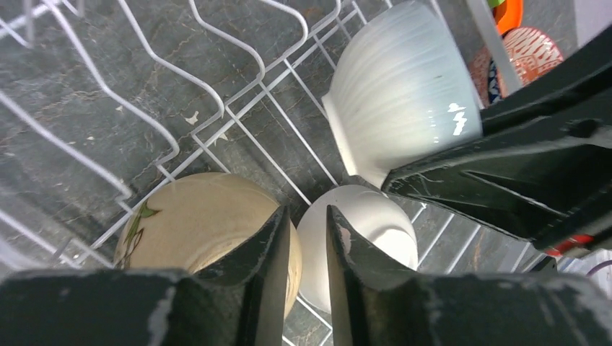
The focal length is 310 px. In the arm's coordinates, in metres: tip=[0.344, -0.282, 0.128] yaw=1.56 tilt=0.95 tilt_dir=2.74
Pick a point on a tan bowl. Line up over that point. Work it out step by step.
Tan bowl: pixel (188, 224)
Spot straight below the gripper: (241, 193)
Error right in the picture ≈ -0.050 m
Error up in the picture ≈ -0.008 m
Picture right, in the arm's axes = (cos(yaw), sin(yaw)) = (cos(1.56), sin(1.56)) = (0.011, 1.000)
Picture up, in the arm's axes = (-sin(yaw), cos(yaw)) = (-1.000, 0.011)
Move = error right × picture right + error up × picture up = -0.050 × (0.011, 1.000) + (-0.008) × (-1.000, 0.011) = (0.007, -0.050) m
New position = tip + move = (0.344, -0.282) + (0.007, -0.050) = (0.351, -0.332) m
Distance to move = √(0.007² + (-0.050)²) = 0.050 m
Lined up before moving (within 0.02 m)? 0.050 ≥ 0.02, so no
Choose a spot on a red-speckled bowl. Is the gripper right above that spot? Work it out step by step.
Red-speckled bowl: pixel (530, 54)
Spot straight below the gripper: (241, 193)
Error right in the picture ≈ 0.309 m
Error up in the picture ≈ 0.141 m
Picture right, in the arm's axes = (cos(yaw), sin(yaw)) = (cos(1.56), sin(1.56)) = (0.011, 1.000)
Picture up, in the arm's axes = (-sin(yaw), cos(yaw)) = (-1.000, 0.011)
Move = error right × picture right + error up × picture up = 0.309 × (0.011, 1.000) + 0.141 × (-1.000, 0.011) = (-0.138, 0.311) m
New position = tip + move = (0.344, -0.282) + (-0.138, 0.311) = (0.206, 0.029) m
Distance to move = √((-0.138)² + 0.311²) = 0.340 m
Lined up (within 0.02 m)? 0.340 ≥ 0.02, so no
